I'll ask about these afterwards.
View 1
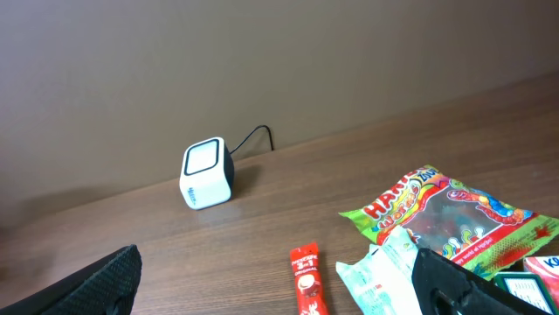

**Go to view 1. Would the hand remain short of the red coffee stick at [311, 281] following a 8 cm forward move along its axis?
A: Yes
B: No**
A

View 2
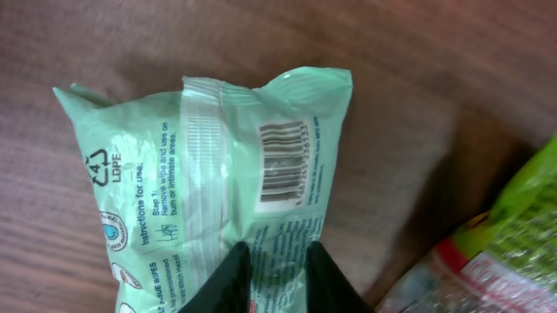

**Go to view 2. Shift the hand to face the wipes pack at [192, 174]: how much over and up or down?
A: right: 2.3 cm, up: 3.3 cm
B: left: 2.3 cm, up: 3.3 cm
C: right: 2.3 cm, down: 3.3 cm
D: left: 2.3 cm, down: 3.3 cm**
B

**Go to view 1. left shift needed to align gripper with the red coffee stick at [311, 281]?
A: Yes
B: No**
B

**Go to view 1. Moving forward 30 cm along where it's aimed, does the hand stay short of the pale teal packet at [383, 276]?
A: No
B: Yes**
A

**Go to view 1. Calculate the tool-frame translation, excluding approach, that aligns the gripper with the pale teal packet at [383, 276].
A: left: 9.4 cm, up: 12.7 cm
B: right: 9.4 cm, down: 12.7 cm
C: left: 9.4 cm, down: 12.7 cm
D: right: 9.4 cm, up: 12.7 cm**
B

